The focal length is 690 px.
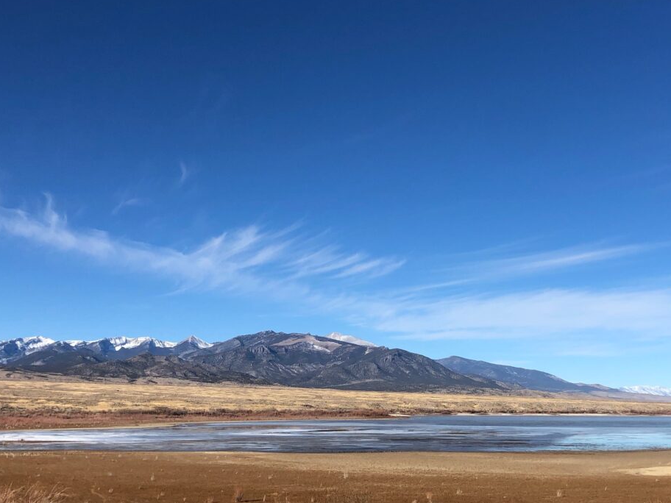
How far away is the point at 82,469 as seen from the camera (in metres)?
34.7

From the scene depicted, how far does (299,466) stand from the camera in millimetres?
37948

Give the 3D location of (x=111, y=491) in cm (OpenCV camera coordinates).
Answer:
(-836, 911, 2734)

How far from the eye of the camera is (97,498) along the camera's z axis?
83.4 ft

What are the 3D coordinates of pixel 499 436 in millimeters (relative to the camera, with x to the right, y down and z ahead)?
(17029, 19205, 70662)

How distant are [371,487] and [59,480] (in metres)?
12.9

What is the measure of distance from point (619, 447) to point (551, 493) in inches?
1328

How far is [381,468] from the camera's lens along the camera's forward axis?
122ft

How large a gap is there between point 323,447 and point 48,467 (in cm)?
2170

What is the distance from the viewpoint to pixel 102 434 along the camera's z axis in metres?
66.2

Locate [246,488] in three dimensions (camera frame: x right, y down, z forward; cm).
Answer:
(-353, 969, 2890)

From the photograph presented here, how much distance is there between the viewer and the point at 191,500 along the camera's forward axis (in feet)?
83.5

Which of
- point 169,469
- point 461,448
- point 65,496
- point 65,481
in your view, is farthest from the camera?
point 461,448

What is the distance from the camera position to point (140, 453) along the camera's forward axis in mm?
45040

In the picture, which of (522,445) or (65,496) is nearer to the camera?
(65,496)

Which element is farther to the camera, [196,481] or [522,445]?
[522,445]

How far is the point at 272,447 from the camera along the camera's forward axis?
5182 centimetres

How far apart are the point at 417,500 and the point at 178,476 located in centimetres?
1251

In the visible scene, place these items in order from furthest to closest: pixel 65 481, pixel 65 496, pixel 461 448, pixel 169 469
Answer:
1. pixel 461 448
2. pixel 169 469
3. pixel 65 481
4. pixel 65 496

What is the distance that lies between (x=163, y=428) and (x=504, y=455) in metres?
43.4

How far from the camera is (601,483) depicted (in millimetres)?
31749

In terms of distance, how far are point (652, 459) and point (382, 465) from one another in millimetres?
20197

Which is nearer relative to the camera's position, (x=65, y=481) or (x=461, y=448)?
(x=65, y=481)
